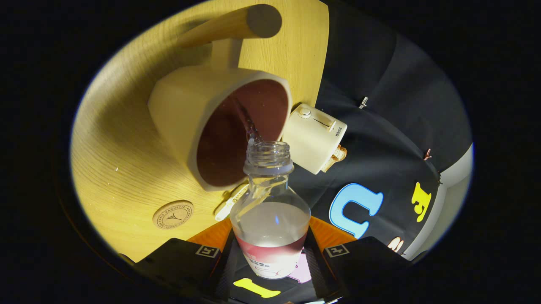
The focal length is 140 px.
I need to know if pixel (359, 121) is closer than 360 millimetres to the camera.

No.

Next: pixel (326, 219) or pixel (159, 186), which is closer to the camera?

Pixel (159, 186).

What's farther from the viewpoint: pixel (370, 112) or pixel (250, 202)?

Pixel (370, 112).

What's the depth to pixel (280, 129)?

110 millimetres.

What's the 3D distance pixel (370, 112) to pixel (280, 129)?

1054 millimetres.

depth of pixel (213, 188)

71 millimetres.

